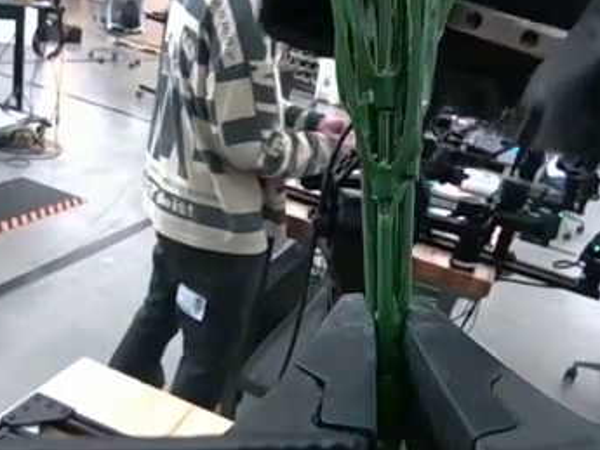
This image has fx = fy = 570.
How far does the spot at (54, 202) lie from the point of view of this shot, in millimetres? ~3233 millimetres
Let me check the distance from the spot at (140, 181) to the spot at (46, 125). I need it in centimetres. ~75.6 centimetres
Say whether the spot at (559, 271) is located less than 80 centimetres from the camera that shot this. no
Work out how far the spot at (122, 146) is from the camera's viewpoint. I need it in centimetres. ~426.8 centimetres
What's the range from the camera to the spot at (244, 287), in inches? ~55.4 inches
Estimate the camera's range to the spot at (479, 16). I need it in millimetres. ~202 millimetres
